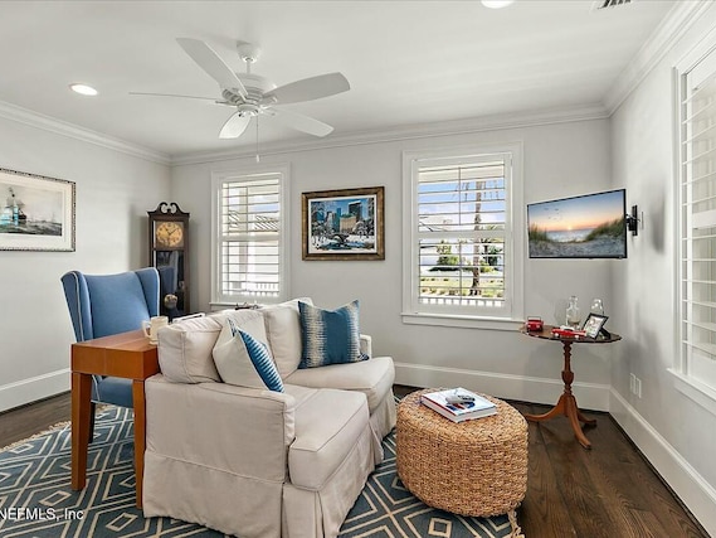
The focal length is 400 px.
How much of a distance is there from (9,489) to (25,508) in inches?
10.2

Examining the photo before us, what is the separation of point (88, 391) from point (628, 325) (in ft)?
11.7

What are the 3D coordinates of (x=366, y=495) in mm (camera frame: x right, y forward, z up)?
(45, 2119, -1208)

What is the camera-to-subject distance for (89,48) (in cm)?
235

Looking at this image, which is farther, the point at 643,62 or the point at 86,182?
the point at 86,182

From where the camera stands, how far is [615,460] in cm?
255

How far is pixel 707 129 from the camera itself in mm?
1912

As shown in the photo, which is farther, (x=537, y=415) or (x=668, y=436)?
(x=537, y=415)

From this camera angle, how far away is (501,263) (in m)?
3.59

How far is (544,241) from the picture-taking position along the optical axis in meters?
3.08

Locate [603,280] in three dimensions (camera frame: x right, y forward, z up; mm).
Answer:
(2025, 3339, -94)

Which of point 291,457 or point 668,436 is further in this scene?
point 668,436

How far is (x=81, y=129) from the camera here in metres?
3.74

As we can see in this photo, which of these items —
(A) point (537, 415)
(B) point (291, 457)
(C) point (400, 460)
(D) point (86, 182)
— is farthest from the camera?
(D) point (86, 182)

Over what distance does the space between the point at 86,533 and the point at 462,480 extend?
1.76 metres

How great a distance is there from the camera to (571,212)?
2856 mm

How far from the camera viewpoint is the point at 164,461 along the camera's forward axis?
1910 millimetres

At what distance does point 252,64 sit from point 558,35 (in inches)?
72.7

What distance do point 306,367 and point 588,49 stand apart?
2.67 metres

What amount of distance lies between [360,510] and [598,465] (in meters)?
1.55

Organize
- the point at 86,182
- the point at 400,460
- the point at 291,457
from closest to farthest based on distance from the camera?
the point at 291,457 → the point at 400,460 → the point at 86,182

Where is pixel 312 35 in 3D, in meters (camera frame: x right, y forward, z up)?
(-0.26, 2.26, 1.33)

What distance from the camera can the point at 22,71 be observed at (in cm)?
263
